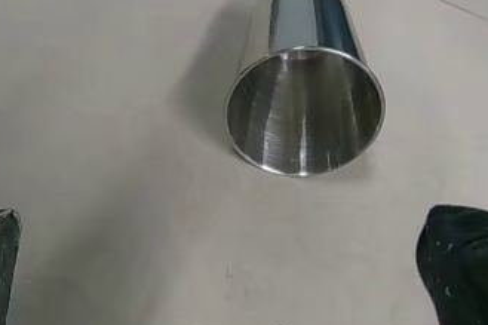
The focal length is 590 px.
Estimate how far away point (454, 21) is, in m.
0.35
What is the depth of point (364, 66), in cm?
20.6
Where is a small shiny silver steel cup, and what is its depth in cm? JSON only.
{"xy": [307, 97], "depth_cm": 25.8}
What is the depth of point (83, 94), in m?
0.24
